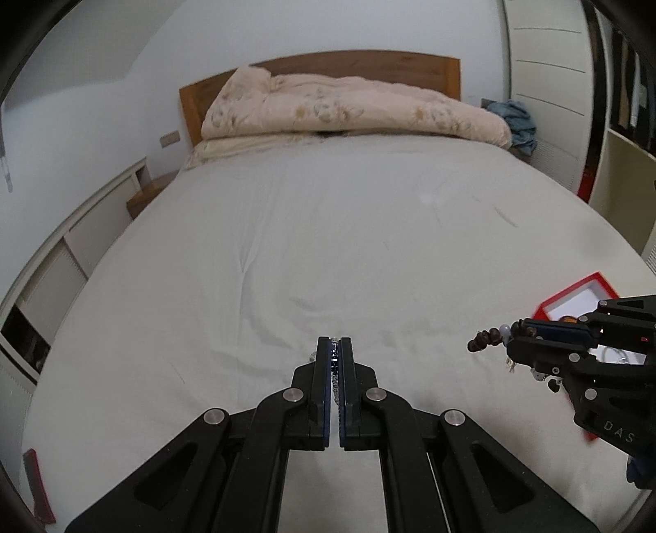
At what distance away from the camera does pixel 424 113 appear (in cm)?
98.0

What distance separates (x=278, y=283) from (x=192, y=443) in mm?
336

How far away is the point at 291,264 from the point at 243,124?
3.358 feet

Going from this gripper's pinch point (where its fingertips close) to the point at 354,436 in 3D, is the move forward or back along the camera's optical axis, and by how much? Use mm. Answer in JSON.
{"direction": "back", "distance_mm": 69}

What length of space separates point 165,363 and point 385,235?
41.5 cm

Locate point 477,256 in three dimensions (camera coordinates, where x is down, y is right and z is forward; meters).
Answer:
(-0.036, 0.247, 0.380)

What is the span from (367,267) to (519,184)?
2.196ft

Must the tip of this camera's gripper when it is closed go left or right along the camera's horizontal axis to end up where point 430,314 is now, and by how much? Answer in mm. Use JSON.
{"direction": "right", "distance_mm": 125}

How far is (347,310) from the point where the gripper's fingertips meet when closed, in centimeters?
19.6

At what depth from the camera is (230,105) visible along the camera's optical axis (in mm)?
1012

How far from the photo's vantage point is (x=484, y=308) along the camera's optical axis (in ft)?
0.986

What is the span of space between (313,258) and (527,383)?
1.191ft

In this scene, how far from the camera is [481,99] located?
130.0 cm

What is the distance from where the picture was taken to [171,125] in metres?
1.260

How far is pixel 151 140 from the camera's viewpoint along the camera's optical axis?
50.70 inches

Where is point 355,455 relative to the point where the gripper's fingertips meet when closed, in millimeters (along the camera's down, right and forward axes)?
(132, 21, 62)

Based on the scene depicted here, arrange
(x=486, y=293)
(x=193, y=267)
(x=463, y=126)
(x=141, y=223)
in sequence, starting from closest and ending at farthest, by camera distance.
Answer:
1. (x=486, y=293)
2. (x=193, y=267)
3. (x=141, y=223)
4. (x=463, y=126)

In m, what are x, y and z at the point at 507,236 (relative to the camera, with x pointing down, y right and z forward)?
(-0.082, 0.350, 0.415)

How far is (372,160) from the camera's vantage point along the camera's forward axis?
2.584ft

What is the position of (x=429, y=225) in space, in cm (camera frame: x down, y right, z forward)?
(-10.0, 18.6, 45.8)

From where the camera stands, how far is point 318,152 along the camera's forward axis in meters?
0.920

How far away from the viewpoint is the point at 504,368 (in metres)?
0.232

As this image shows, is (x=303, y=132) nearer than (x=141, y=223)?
No

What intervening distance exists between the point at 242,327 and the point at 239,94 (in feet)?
4.366

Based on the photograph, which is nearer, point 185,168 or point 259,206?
point 259,206

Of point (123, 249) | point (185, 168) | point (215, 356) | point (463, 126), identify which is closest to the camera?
point (215, 356)

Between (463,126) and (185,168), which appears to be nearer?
(463,126)
